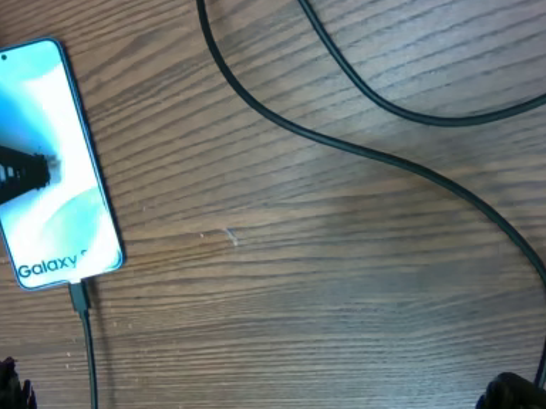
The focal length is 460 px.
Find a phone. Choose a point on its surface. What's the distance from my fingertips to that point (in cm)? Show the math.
Where the fingertips would meet: at (264, 396), depth ≈ 9.5 cm
Phone: at (22, 110), depth ≈ 31.1 cm
Forward = object depth - fingertip depth = 31.1 - 9.5 = 21.6 cm
Right of the fingertips ≈ -16.5 cm
Down from the fingertips ≈ -11.4 cm
Distance = sqrt(forward^2 + right^2 + down^2) = sqrt(21.6^2 + (-16.5)^2 + (-11.4)^2) = 29.5 cm
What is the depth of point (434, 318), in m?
0.268
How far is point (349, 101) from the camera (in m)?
0.258
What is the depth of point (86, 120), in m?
0.308
